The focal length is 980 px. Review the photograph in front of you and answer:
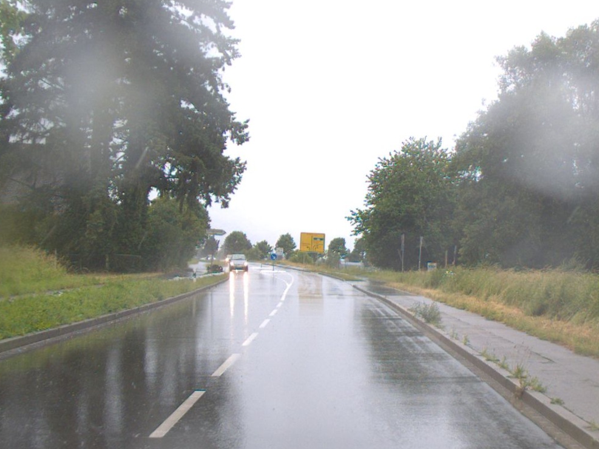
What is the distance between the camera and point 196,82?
189ft

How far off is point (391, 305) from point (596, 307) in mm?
12962

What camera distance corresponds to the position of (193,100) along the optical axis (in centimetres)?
5860

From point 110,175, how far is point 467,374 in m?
45.5

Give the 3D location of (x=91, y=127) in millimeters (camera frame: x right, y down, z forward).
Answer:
(-12639, -5632, 60873)

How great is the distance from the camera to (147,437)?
8477mm

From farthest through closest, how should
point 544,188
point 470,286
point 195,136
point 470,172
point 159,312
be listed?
point 470,172 > point 544,188 > point 195,136 > point 470,286 > point 159,312

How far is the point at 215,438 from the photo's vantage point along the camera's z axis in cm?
842

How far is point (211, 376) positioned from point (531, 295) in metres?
14.6

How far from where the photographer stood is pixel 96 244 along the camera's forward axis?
58.3m

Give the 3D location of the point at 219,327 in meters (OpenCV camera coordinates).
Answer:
(-4.97, 6.14, 61.25)

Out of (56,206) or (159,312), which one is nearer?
(159,312)

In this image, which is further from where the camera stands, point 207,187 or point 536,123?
point 536,123

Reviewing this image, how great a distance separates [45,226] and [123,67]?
51.5ft

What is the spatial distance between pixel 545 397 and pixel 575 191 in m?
59.6

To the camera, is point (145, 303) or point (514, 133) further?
point (514, 133)

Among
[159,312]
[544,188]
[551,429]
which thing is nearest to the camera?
[551,429]

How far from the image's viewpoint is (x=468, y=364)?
14.6 m

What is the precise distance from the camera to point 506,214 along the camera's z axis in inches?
2641

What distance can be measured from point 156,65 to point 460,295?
95.7ft

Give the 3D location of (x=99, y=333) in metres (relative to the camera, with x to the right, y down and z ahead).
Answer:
(-4.54, 2.37, 22.59)

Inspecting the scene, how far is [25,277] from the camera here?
107 ft

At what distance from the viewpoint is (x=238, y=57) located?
229 ft
